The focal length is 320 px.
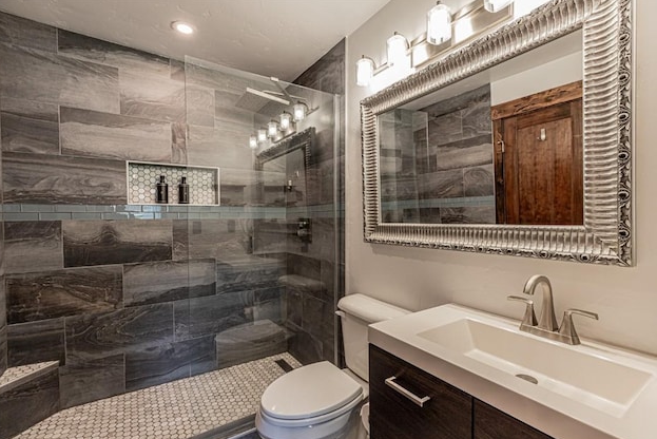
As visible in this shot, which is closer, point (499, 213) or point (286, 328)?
point (499, 213)

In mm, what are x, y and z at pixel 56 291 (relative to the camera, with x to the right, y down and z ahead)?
(-1632, 433, 1932)

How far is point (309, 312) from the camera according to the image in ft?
7.41

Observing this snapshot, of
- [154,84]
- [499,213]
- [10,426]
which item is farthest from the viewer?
[154,84]

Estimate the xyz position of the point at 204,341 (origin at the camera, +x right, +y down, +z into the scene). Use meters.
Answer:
(-0.87, 0.85, 2.25)

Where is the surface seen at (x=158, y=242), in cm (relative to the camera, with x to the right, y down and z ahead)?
(-117, 16, 221)

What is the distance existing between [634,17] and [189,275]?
248cm

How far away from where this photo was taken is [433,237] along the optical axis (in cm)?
144

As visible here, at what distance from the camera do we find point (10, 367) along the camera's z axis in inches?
71.7

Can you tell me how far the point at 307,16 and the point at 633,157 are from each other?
163cm

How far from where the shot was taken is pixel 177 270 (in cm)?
228

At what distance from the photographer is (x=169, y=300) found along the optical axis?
2261 mm

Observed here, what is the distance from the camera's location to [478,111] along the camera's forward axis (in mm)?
1277

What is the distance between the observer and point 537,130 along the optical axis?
1.09 m

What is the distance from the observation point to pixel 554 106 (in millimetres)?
1037

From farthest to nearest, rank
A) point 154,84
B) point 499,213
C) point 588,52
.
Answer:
point 154,84
point 499,213
point 588,52

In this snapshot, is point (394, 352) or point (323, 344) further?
point (323, 344)

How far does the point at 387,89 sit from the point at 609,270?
1189mm

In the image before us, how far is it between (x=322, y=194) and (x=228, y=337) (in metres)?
1.17

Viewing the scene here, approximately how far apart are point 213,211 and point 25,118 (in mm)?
1147

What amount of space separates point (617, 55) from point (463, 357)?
0.92 metres

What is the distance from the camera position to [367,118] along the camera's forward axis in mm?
1801

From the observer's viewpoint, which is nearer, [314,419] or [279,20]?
[314,419]
